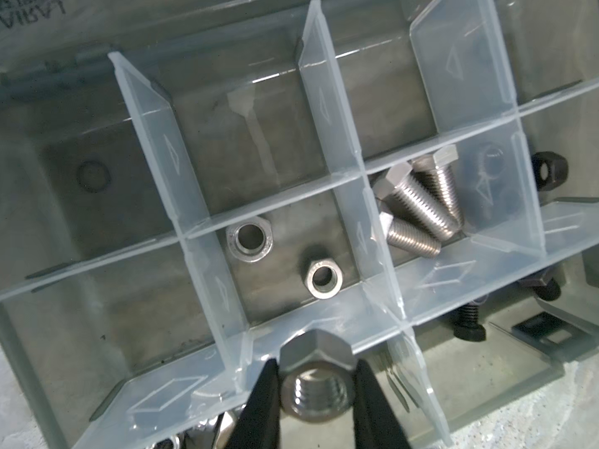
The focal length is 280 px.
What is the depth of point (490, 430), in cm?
20.2
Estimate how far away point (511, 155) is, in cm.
12.8
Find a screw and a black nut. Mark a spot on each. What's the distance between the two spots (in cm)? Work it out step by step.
Screw: pixel (398, 183), depth ≈ 14.9 cm
Black nut: pixel (551, 168), depth ≈ 16.9 cm
Gap in the image plane ≈ 9.8 cm
Depth gap = 16.9 - 14.9 = 2.0 cm
Total distance = √(gap in the image plane² + depth gap²) = √(9.8² + 2.0²) = 10.0 cm
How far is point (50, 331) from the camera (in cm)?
12.1
